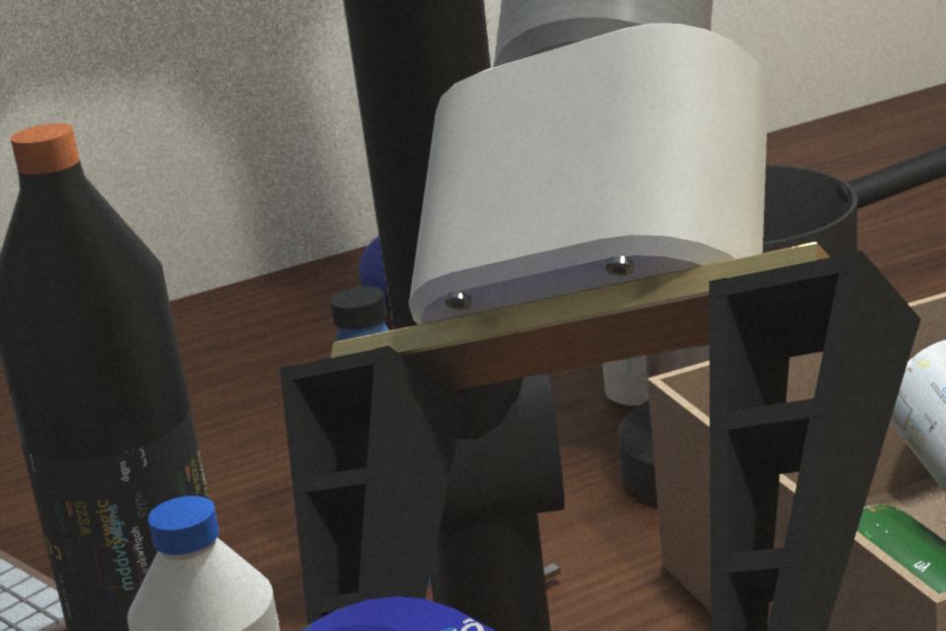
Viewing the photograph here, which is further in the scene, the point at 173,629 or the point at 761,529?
the point at 173,629

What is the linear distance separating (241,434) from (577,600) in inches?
13.30

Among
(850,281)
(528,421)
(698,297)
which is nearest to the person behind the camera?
(850,281)

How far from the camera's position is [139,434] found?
846 mm

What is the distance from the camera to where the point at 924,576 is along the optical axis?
2.696 ft

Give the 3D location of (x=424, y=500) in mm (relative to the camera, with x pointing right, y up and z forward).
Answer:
(-9, -35, 321)

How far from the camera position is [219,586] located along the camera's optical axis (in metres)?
0.77

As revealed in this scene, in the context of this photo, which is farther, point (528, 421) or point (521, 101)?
point (528, 421)

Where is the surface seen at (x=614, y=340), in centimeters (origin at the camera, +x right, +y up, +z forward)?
(2.6, -0.5, 30.7)

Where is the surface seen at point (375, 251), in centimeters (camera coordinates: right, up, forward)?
(-7.6, 5.0, 133.8)

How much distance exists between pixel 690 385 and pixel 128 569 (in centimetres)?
31.9

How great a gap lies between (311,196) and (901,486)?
2.099ft

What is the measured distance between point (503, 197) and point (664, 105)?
0.03 m

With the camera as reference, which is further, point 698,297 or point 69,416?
point 69,416

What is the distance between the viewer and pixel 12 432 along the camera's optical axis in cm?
124.5

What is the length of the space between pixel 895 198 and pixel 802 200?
211mm

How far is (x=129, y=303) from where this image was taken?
2.706ft

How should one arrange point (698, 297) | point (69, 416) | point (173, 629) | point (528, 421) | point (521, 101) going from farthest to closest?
point (69, 416) → point (173, 629) → point (528, 421) → point (521, 101) → point (698, 297)

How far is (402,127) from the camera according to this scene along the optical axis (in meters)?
0.62

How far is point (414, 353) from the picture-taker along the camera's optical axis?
12.66 inches

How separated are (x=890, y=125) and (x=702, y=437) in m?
0.86

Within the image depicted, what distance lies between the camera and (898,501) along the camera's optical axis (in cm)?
101.0

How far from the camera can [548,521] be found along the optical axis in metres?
1.04
